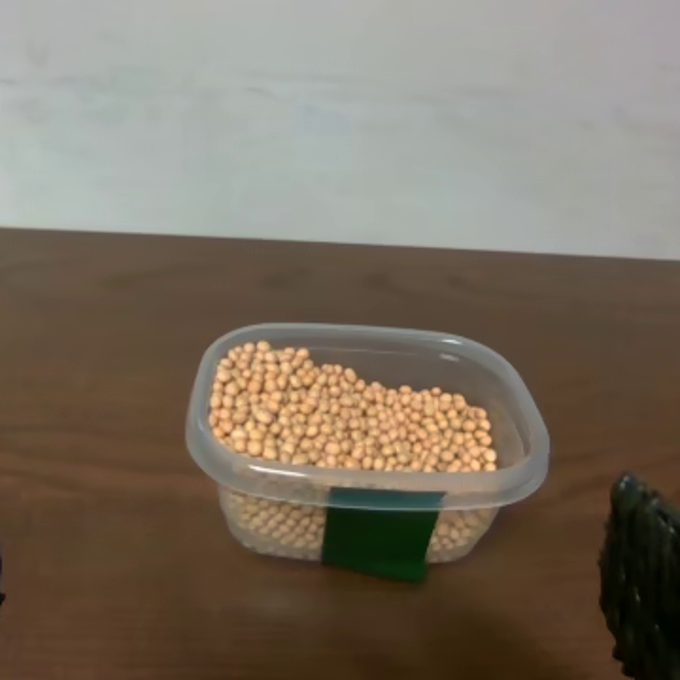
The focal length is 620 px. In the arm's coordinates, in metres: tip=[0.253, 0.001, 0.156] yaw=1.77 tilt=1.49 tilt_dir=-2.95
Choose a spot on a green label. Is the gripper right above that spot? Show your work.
Green label: pixel (374, 541)
Going straight down, the gripper lands: below the picture
Offset right in the picture ≈ 0.043 m
Offset up in the picture ≈ 0.128 m
Picture right, in the arm's axes = (cos(yaw), sin(yaw)) = (cos(1.77), sin(1.77)) = (-0.198, 0.980)
Picture up, in the arm's axes = (-sin(yaw), cos(yaw)) = (-0.980, -0.198)
Move = offset right × picture right + offset up × picture up = 0.043 × (-0.198, 0.980) + 0.128 × (-0.980, -0.198) = (-0.134, 0.017) m
New position = tip + move = (0.253, 0.001) + (-0.134, 0.017) = (0.119, 0.018) m
Distance to move = √((-0.134)² + 0.017²) = 0.135 m
Lined up (within 0.02 m)? 0.135 ≥ 0.02, so no
